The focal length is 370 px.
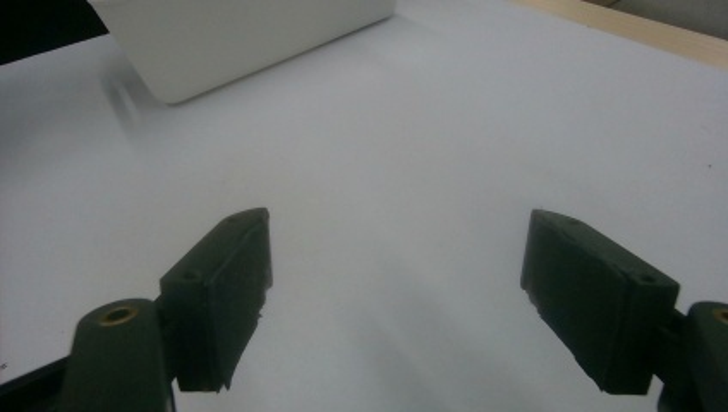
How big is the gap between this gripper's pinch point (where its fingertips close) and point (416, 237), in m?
0.107

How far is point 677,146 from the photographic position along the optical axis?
24.1 cm

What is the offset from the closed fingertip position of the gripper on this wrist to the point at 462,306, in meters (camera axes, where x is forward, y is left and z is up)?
(0.074, -0.041, -0.044)

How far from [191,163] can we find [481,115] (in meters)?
0.222

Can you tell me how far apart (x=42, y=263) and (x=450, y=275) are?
25.0 centimetres

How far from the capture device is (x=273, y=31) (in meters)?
0.339

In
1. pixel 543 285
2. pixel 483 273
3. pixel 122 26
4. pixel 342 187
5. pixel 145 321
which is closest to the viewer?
pixel 145 321

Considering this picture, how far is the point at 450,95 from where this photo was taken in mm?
303

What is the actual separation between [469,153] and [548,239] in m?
0.177

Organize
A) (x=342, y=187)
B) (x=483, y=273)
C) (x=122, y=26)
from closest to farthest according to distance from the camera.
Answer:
(x=483, y=273) < (x=342, y=187) < (x=122, y=26)

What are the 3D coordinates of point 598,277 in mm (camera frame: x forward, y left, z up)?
(72, -46, -14)

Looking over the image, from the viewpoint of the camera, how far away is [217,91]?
34.1 cm

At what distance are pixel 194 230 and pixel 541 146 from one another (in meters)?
0.236

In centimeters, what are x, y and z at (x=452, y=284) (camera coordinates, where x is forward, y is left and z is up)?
(19.5, -4.6, -4.1)

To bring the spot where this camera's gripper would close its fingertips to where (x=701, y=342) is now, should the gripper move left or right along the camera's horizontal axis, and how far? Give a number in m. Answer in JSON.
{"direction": "right", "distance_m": 0.043}

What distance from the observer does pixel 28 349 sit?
0.640 ft

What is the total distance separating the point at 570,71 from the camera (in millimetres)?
308

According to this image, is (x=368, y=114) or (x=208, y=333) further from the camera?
(x=368, y=114)

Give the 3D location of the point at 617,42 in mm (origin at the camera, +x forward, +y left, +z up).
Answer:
(331, -227, 147)

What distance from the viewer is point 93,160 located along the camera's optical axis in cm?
29.4

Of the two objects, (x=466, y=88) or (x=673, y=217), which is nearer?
(x=673, y=217)

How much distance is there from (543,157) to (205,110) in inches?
10.77

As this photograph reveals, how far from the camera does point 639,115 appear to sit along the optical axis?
264 mm

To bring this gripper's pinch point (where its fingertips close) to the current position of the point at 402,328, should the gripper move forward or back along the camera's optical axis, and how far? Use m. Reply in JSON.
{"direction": "forward", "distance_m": 0.070}

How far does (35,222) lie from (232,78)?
0.620 ft

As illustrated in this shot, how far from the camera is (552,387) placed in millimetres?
159

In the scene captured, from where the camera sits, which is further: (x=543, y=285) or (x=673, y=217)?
(x=673, y=217)
